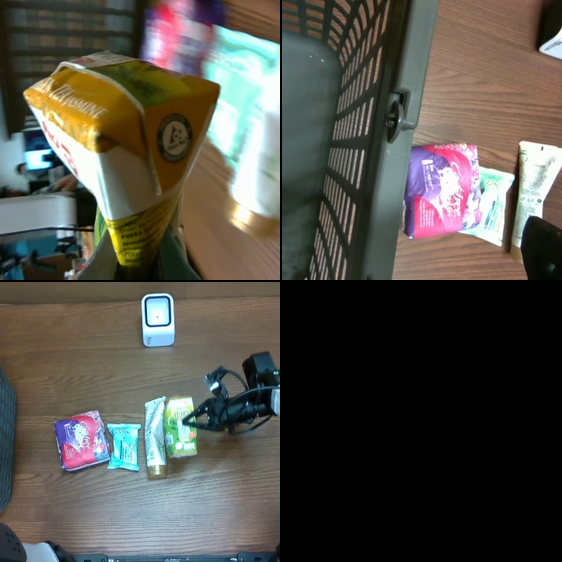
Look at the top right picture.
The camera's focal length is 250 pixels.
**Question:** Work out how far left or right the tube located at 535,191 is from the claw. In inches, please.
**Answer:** Around 10.2 inches to the right.

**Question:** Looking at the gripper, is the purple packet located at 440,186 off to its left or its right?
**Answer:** Right, as far as I can tell.

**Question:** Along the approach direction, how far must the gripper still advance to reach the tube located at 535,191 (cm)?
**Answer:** I'd say 27.9 centimetres.

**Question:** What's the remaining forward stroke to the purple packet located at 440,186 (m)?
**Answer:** I'd say 0.230 metres.

